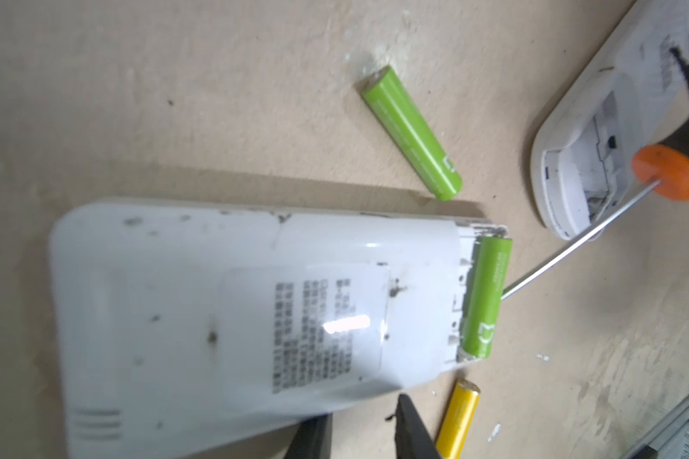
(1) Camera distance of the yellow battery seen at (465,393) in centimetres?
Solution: 12.5 centimeters
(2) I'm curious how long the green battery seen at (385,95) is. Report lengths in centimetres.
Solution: 4.3 centimeters
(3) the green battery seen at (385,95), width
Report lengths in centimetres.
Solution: 1.0 centimeters
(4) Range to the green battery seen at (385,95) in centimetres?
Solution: 7.8 centimeters
